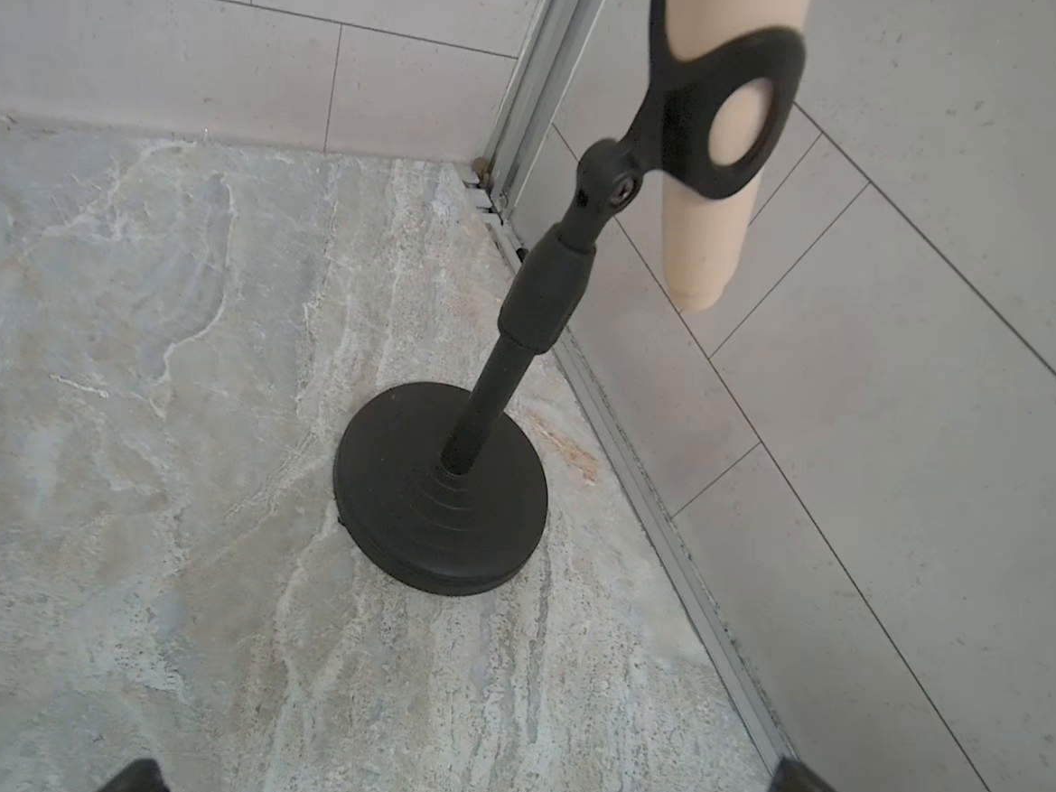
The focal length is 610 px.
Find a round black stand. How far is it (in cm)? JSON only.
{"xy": [449, 530], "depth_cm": 30.9}
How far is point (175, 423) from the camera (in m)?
0.31
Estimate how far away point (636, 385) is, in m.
0.42
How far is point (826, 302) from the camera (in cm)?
30.9
